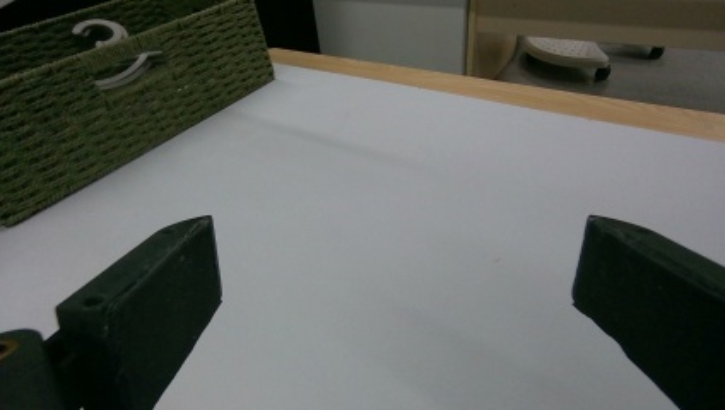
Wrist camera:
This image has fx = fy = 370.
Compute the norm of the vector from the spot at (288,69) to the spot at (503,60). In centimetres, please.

~149 cm

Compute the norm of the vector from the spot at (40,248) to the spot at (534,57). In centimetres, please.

~190 cm

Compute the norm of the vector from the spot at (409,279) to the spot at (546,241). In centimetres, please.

~11 cm

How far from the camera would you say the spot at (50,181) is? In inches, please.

~15 in

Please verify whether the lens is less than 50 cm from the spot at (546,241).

yes

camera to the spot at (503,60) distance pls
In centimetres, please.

~177 cm

